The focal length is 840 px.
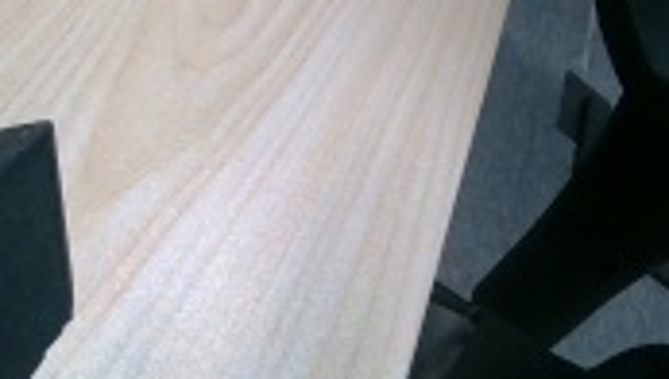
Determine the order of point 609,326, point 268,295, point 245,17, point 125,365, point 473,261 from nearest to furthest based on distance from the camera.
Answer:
point 125,365 → point 268,295 → point 245,17 → point 473,261 → point 609,326

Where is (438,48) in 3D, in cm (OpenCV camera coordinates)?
(2.8, -3.9, 22.5)

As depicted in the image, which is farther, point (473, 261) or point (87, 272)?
point (473, 261)

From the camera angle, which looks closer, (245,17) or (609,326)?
(245,17)

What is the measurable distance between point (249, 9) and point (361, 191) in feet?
0.162

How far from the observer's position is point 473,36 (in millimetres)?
237

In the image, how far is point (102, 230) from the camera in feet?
0.483

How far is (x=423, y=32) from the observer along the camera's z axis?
22.4 centimetres

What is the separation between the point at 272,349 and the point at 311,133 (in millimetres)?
51

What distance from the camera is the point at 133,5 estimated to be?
17.3cm

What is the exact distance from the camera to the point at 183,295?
15.0 centimetres

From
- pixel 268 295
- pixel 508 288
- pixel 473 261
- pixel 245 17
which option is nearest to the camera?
pixel 268 295

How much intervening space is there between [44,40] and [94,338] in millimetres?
57

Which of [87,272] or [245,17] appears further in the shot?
[245,17]

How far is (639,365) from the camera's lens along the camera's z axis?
1.014ft

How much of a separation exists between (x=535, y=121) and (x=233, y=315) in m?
1.291

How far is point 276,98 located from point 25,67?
5.3 cm

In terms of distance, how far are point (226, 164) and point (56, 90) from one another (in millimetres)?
35

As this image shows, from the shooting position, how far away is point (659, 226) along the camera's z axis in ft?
1.317

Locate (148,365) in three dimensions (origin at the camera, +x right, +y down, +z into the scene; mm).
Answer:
(-30, 28, 141)

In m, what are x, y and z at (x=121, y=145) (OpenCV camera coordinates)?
(-0.039, -0.009, 0.157)

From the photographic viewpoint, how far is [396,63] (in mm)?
212

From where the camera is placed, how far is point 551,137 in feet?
4.567
